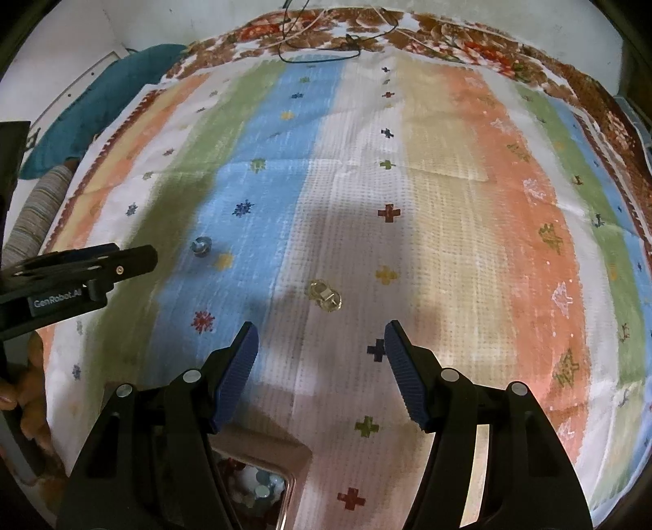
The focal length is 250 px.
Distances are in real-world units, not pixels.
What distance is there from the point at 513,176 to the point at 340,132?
217 millimetres

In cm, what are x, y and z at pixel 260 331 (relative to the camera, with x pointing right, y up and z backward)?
(-5.0, -4.9, -18.4)

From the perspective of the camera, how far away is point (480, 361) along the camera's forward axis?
153 mm

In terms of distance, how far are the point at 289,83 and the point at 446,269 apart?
0.40 meters

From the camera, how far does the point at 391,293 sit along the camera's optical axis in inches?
7.21

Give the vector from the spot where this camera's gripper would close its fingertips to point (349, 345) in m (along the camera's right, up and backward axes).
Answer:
(0.016, -0.019, -0.042)

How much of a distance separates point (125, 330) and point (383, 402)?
0.25 metres

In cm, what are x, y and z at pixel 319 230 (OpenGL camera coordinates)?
(-0.5, 3.1, -21.4)

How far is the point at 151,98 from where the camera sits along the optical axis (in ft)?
1.55

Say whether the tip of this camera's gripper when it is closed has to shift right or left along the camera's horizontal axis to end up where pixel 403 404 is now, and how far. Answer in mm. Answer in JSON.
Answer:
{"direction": "right", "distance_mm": 53}

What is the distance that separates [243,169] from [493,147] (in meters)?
0.32

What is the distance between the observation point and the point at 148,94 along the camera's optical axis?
1.570 feet

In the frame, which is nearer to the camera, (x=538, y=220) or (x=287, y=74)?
(x=538, y=220)

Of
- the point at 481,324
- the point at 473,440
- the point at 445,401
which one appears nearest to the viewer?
the point at 473,440

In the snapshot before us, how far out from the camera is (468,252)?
0.19 m

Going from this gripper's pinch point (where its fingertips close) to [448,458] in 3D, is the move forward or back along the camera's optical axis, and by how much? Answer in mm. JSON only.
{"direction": "back", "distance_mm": 88}

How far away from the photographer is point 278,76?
0.37m

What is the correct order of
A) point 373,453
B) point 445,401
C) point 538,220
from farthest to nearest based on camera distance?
1. point 538,220
2. point 373,453
3. point 445,401

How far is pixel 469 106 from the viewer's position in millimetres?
290

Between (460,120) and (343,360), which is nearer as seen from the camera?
(343,360)

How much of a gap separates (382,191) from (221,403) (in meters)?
0.21

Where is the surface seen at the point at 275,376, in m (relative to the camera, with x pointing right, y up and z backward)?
(-0.036, -0.080, -0.168)

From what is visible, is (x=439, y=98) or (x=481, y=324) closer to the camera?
(x=481, y=324)

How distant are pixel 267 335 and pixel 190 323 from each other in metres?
0.07

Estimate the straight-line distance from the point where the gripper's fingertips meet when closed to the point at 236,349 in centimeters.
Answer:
5.3

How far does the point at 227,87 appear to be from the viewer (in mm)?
385

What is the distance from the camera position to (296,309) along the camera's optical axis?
0.615 ft
